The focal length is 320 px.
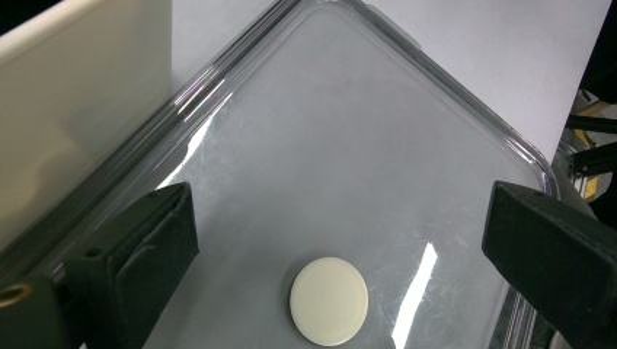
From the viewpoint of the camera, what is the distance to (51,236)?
10.9cm

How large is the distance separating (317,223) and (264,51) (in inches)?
3.51

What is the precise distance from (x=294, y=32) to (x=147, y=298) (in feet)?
0.481

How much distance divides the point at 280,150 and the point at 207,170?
3.4cm

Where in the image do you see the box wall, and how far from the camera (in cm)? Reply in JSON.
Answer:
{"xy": [72, 109], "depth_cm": 8.0}

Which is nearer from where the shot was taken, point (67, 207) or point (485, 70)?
point (67, 207)

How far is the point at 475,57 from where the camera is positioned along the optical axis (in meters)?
0.213

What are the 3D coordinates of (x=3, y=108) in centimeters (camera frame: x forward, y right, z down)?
(6.1, -5.9, -1.3)

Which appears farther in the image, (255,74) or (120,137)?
(255,74)

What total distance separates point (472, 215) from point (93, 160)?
0.596 feet

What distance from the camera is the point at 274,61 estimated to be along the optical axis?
0.159 metres

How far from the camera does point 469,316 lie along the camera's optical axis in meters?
0.158

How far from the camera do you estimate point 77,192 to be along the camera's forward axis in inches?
4.53

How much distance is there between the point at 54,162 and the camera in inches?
3.57

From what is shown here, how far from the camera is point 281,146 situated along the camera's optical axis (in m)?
0.148

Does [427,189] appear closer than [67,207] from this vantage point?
No

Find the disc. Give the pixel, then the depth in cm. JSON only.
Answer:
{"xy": [329, 300], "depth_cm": 13.2}

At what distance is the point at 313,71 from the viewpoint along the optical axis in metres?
0.165

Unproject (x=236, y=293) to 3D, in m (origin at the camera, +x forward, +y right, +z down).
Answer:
(0.125, -0.029, 0.047)
